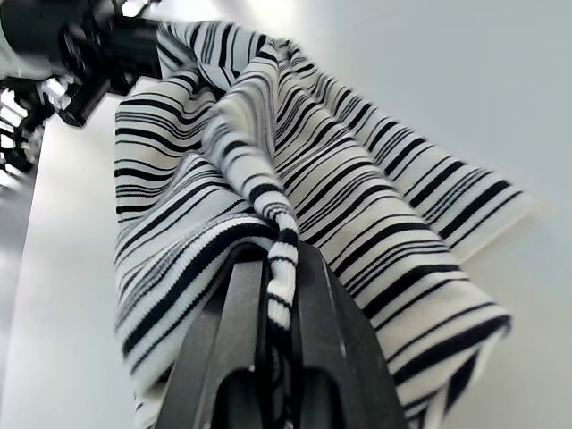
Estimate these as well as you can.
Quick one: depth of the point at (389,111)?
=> 14.0 centimeters
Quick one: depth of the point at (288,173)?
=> 13.9 centimeters
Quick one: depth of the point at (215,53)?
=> 16.1 centimeters
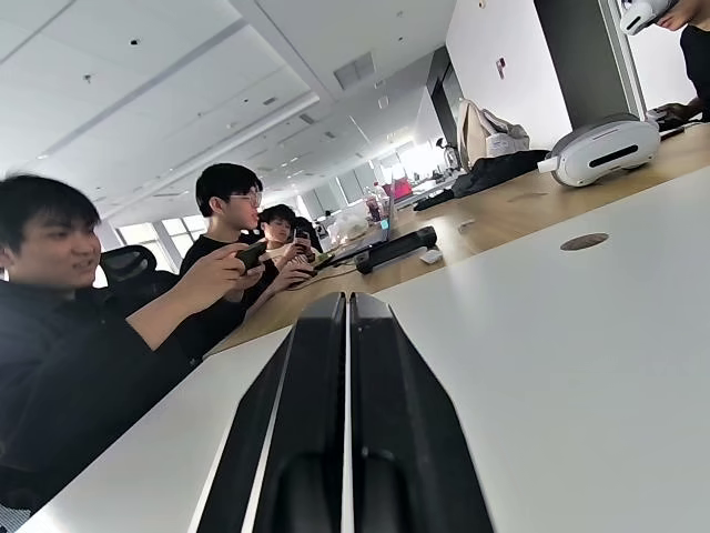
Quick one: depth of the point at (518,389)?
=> 23.3 centimeters
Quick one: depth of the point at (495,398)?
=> 23.4 centimeters
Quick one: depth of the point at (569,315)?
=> 28.7 centimeters
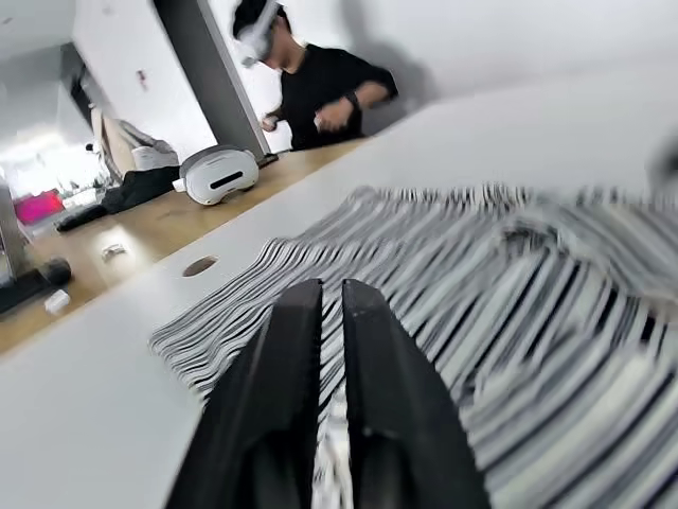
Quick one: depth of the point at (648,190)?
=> 24.0 centimeters
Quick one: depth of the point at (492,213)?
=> 29.1 centimeters
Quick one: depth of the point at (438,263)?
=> 25.3 centimeters
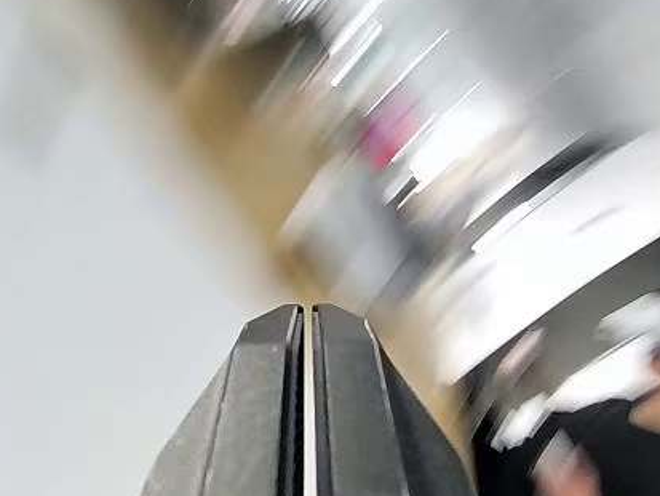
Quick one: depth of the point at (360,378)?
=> 7.0 centimeters
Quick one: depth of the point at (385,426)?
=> 6.3 centimeters
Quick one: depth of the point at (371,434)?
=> 6.2 centimeters
